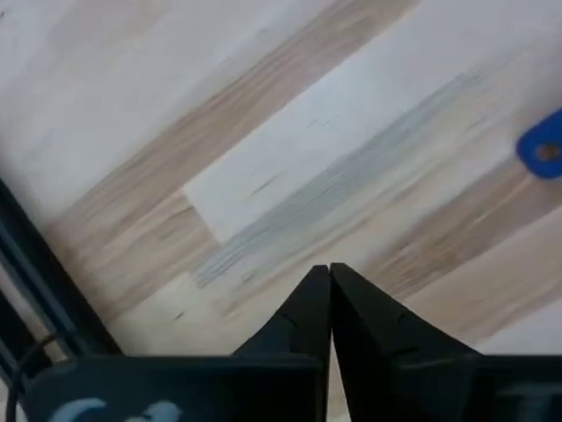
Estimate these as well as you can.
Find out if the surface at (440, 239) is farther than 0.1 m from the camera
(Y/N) Y
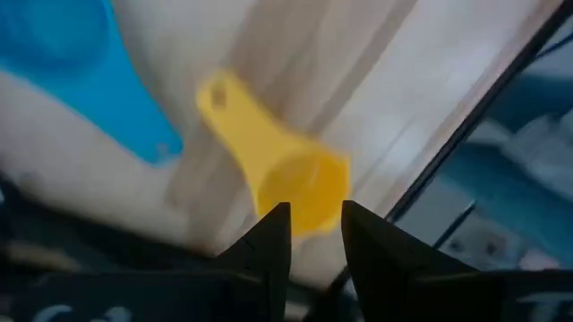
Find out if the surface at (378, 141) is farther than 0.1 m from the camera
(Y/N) Y
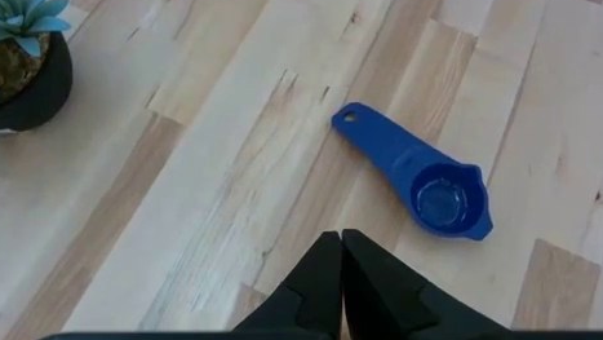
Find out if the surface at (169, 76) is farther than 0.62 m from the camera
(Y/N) N
